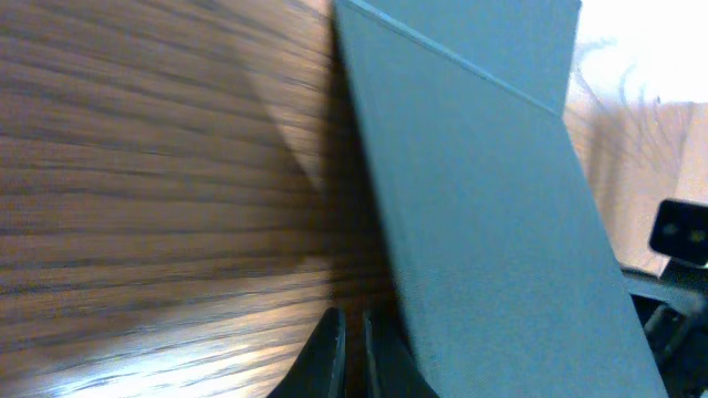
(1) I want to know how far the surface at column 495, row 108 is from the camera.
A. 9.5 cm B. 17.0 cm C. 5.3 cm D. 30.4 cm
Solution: B. 17.0 cm
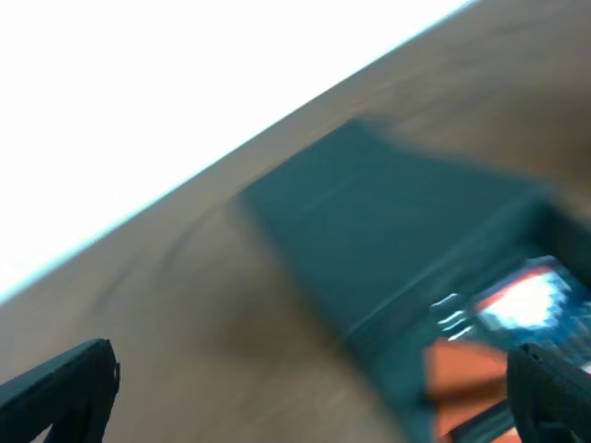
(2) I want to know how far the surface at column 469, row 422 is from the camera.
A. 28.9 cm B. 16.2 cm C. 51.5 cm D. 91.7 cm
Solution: A. 28.9 cm
